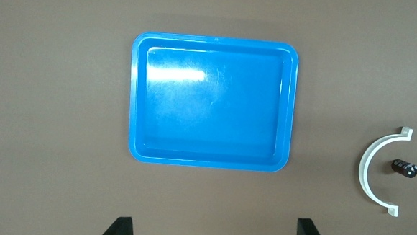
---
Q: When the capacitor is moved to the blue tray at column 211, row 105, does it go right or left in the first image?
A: left
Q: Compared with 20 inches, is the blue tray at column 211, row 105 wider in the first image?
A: no
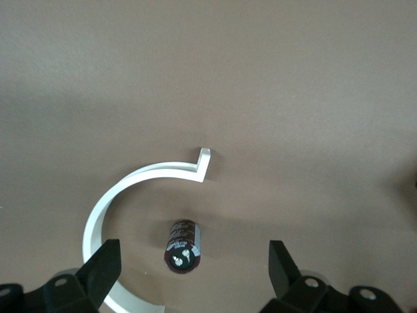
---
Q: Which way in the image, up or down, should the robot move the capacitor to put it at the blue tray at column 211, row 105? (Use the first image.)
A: up
